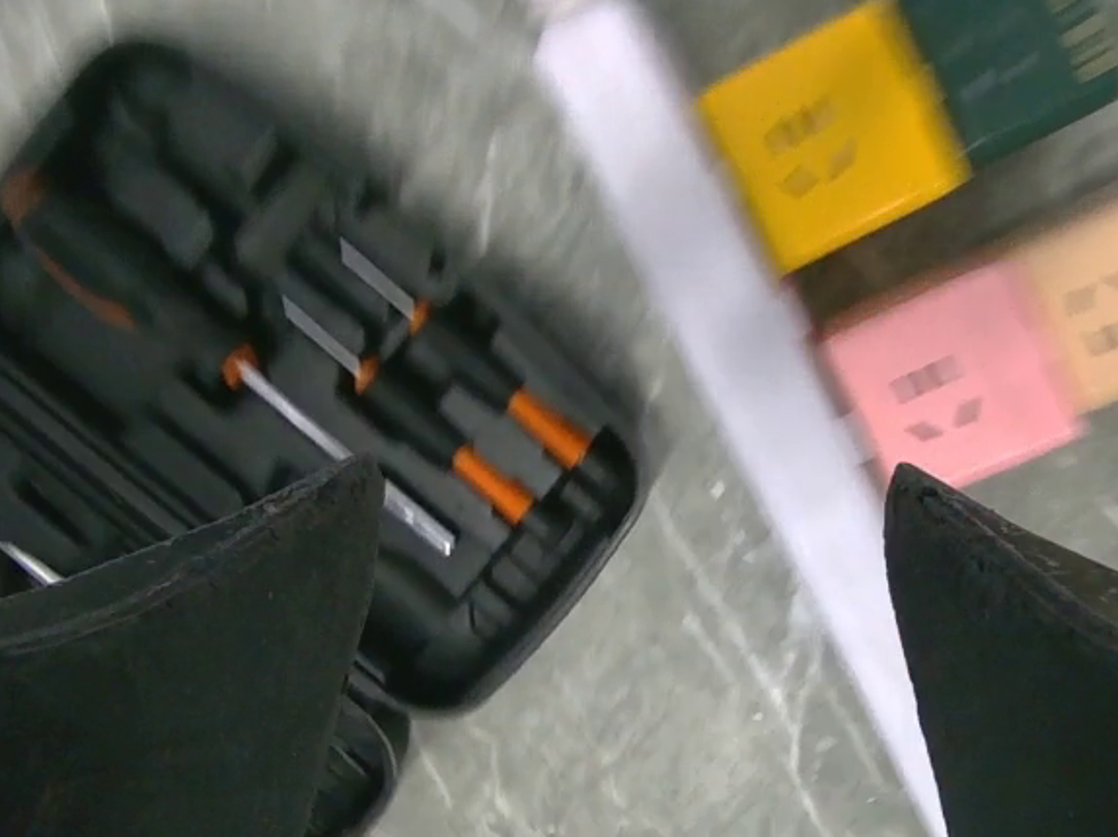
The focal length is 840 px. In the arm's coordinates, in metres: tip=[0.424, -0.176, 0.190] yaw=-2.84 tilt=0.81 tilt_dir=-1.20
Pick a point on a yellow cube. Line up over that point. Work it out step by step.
Yellow cube: pixel (826, 121)
Spot straight below the gripper: (687, 383)
Error right in the picture: about 0.044 m
Error up in the picture: about 0.083 m
Picture right, in the arm's axes = (cos(yaw), sin(yaw)) = (cos(-2.84), sin(-2.84)) = (-0.955, -0.297)
Picture up, in the arm's axes = (-sin(yaw), cos(yaw)) = (0.297, -0.955)
Move = error right * picture right + error up * picture up = 0.044 * (-0.955, -0.297) + 0.083 * (0.297, -0.955) = (-0.017, -0.092) m
New position = tip + move = (0.424, -0.176) + (-0.017, -0.092) = (0.407, -0.268) m
Length of the move = sqrt((-0.017)^2 + (-0.092)^2) = 0.094 m
Already lined up (within 0.02 m)? 0.094 >= 0.02, so no
